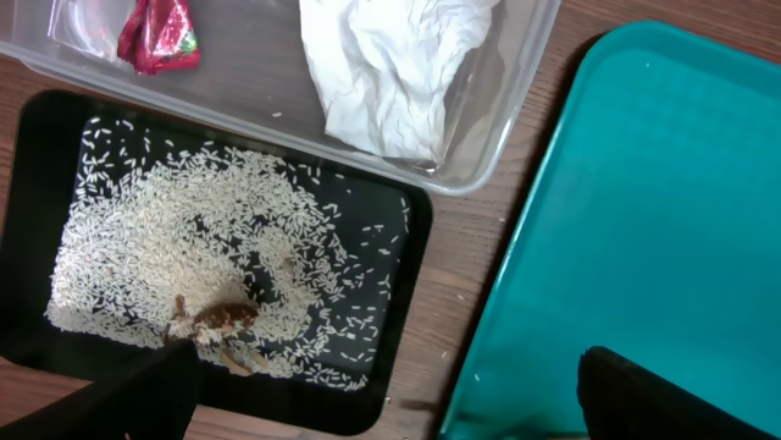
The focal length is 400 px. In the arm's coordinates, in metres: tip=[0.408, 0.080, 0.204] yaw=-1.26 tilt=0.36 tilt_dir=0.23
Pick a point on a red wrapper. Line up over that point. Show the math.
Red wrapper: at (159, 43)
Spot straight below the gripper: (382, 240)
Offset right in the picture ≈ -0.149 m
Offset up in the picture ≈ 0.134 m
Picture right, in the arm's axes = (cos(yaw), sin(yaw)) = (cos(-1.26), sin(-1.26)) = (0.306, -0.952)
Picture up, in the arm's axes = (-sin(yaw), cos(yaw)) = (0.952, 0.306)
Move = offset right × picture right + offset up × picture up = -0.149 × (0.306, -0.952) + 0.134 × (0.952, 0.306) = (0.082, 0.183) m
New position = tip + move = (0.408, 0.080) + (0.082, 0.183) = (0.490, 0.263) m
Distance to move = √(0.082² + 0.183²) = 0.201 m
Already lined up (within 0.02 m)? 0.201 ≥ 0.02, so no
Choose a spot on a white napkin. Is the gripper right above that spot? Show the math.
White napkin: at (386, 47)
Spot straight below the gripper: (382, 240)
Offset right in the picture ≈ 0.002 m
Offset up in the picture ≈ 0.131 m
Picture right, in the arm's axes = (cos(yaw), sin(yaw)) = (cos(-1.26), sin(-1.26)) = (0.306, -0.952)
Picture up, in the arm's axes = (-sin(yaw), cos(yaw)) = (0.952, 0.306)
Move = offset right × picture right + offset up × picture up = 0.002 × (0.306, -0.952) + 0.131 × (0.952, 0.306) = (0.125, 0.038) m
New position = tip + move = (0.408, 0.080) + (0.125, 0.038) = (0.533, 0.118) m
Distance to move = √(0.125² + 0.038²) = 0.131 m
Lined up (within 0.02 m)? 0.131 ≥ 0.02, so no
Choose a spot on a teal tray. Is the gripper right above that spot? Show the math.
Teal tray: at (641, 269)
Spot straight below the gripper: (382, 240)
Offset right in the picture ≈ 0.204 m
Offset up in the picture ≈ -0.022 m
Picture right, in the arm's axes = (cos(yaw), sin(yaw)) = (cos(-1.26), sin(-1.26)) = (0.306, -0.952)
Picture up, in the arm's axes = (-sin(yaw), cos(yaw)) = (0.952, 0.306)
Move = offset right × picture right + offset up × picture up = 0.204 × (0.306, -0.952) + (-0.022) × (0.952, 0.306) = (0.041, -0.201) m
New position = tip + move = (0.408, 0.080) + (0.041, -0.201) = (0.449, -0.121) m
Distance to move = √(0.041² + (-0.201)²) = 0.205 m
Lined up (within 0.02 m)? 0.205 ≥ 0.02, so no
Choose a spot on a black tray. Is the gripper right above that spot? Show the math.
Black tray: at (77, 355)
Spot straight below the gripper: (382, 240)
Offset right in the picture ≈ -0.235 m
Offset up in the picture ≈ -0.091 m
Picture right, in the arm's axes = (cos(yaw), sin(yaw)) = (cos(-1.26), sin(-1.26)) = (0.306, -0.952)
Picture up, in the arm's axes = (-sin(yaw), cos(yaw)) = (0.952, 0.306)
Move = offset right × picture right + offset up × picture up = -0.235 × (0.306, -0.952) + (-0.091) × (0.952, 0.306) = (-0.159, 0.196) m
New position = tip + move = (0.408, 0.080) + (-0.159, 0.196) = (0.249, 0.276) m
Distance to move = √((-0.159)² + 0.196²) = 0.252 m
Lined up (within 0.02 m)? 0.252 ≥ 0.02, so no
